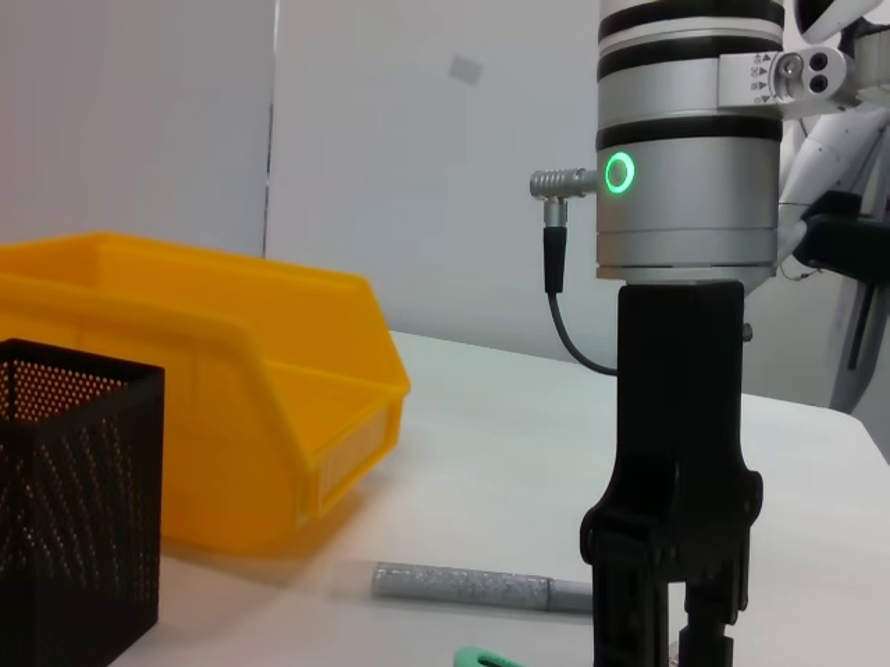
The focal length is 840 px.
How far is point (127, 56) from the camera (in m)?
0.641
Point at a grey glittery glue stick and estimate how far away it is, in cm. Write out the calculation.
Location: (480, 588)
Opposite edges: (464, 604), (467, 570)
Span in the image = sqrt((467 - 464)^2 + (604 - 570)^2) = 34 px
Physical span: about 1.5 cm
Depth = focal length * physical span / span in the image = 840 * 1.5 / 34 = 37.1 cm
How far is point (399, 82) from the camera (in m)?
0.837
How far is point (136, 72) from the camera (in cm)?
65.4
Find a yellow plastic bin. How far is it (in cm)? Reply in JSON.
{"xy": [210, 418], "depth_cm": 38.6}
